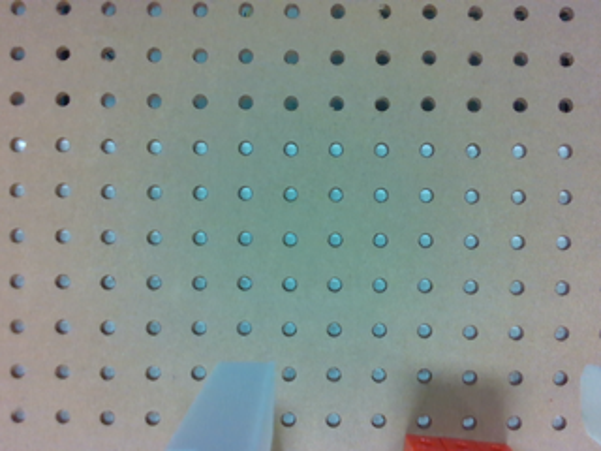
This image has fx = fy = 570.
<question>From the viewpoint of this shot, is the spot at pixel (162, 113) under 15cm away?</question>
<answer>No.</answer>
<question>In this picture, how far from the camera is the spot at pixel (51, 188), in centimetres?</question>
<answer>I'd estimate 32.6cm.</answer>
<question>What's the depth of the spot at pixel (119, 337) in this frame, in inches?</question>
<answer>Approximately 12.9in.</answer>
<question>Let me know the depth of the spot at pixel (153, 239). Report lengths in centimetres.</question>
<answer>Its depth is about 32.6cm.</answer>
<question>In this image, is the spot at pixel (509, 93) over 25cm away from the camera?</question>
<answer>Yes.</answer>
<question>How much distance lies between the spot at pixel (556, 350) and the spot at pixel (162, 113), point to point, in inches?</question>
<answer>~10.1in</answer>
